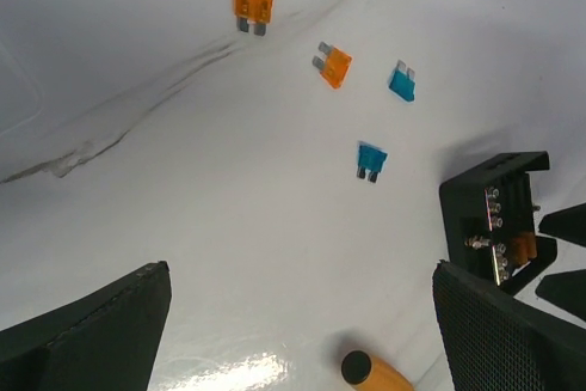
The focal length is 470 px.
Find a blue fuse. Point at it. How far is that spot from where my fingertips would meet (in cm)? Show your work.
Where the fingertips would meet: at (281, 267), depth ≈ 15.0 cm
Blue fuse: at (402, 78), depth ≈ 28.1 cm
Ahead = object depth - fingertip depth = 28.1 - 15.0 = 13.1 cm
Right of the fingertips ≈ 6.8 cm
Down from the fingertips ≈ -9.8 cm
Total distance = √(ahead² + right² + down²) = √(13.1² + 6.8² + (-9.8)²) = 17.7 cm
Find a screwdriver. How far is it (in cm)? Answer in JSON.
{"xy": [368, 373], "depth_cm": 24.9}
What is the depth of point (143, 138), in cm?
19.1
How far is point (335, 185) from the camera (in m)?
0.256
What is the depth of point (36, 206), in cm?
17.0
